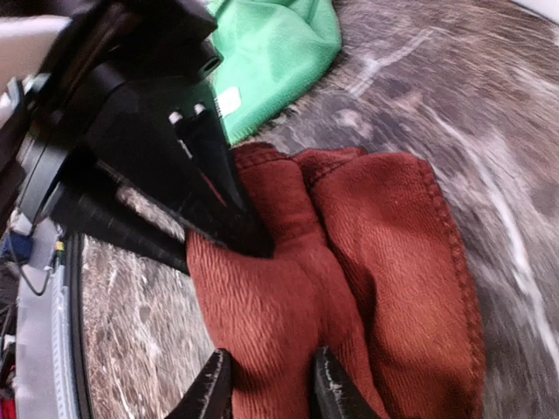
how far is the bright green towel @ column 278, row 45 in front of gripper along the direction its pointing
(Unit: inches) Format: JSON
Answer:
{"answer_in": 6.7}
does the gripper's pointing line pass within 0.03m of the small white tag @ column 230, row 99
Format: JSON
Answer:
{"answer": false}
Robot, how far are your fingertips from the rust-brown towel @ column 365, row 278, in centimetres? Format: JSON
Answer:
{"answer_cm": 4.5}
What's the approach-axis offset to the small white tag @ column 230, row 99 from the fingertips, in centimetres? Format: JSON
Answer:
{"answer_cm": 18.9}
